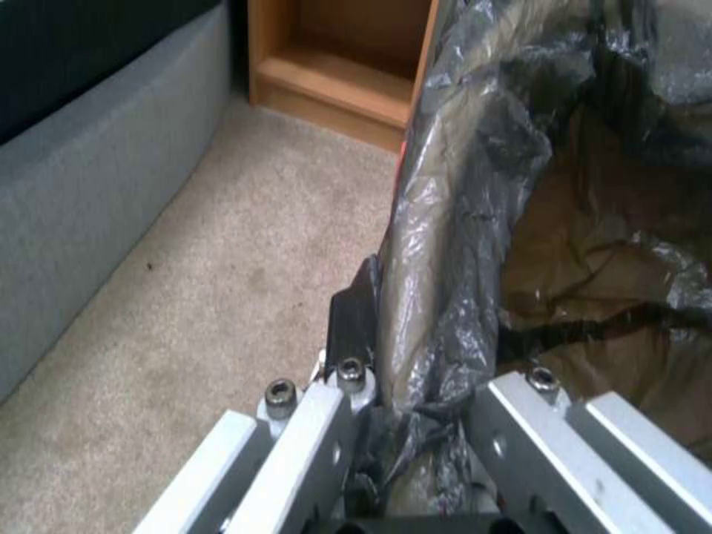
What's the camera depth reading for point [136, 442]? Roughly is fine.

42cm

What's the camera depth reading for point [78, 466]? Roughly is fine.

39cm

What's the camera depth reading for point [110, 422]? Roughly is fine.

42cm

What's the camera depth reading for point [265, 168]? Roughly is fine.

74cm

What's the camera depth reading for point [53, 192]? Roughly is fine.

40cm

